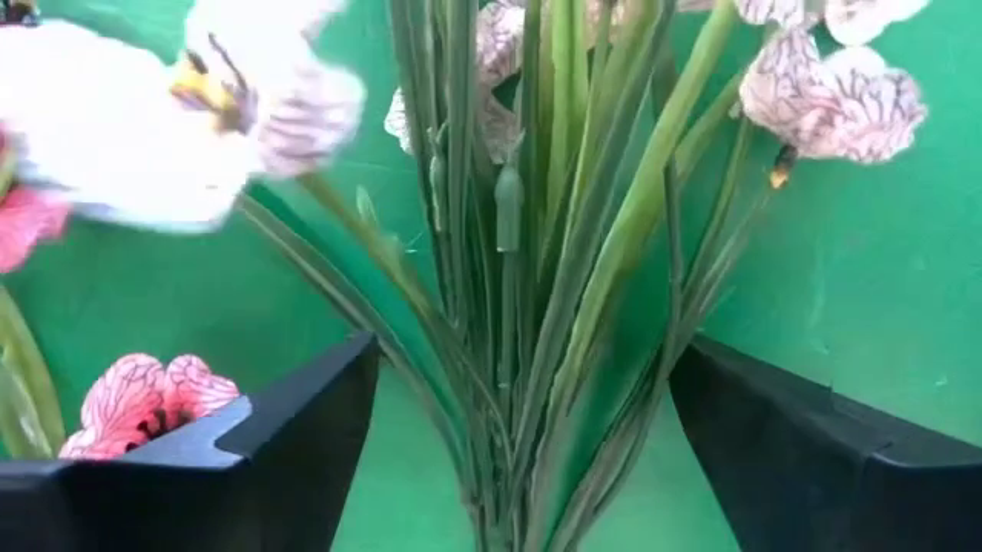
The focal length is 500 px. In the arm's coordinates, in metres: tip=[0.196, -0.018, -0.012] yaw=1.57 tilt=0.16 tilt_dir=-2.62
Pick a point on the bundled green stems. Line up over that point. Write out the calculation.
Bundled green stems: at (537, 276)
Spot straight below the gripper: (537, 356)
Gap right in the picture ≈ 0.000 m
Gap up in the picture ≈ 0.019 m
Picture right, in the arm's axes = (cos(yaw), sin(yaw)) = (cos(1.57), sin(1.57)) = (0.001, 1.000)
Picture up, in the arm's axes = (-sin(yaw), cos(yaw)) = (-1.000, 0.001)
Move = gap right × picture right + gap up × picture up = 0.000 × (0.001, 1.000) + 0.019 × (-1.000, 0.001) = (-0.019, 0.000) m
New position = tip + move = (0.196, -0.018) + (-0.019, 0.000) = (0.177, -0.018) m
Distance to move = √((-0.019)² + 0.000²) = 0.019 m
Lined up before the move (within 0.02 m)? 0.019 < 0.02, so yes
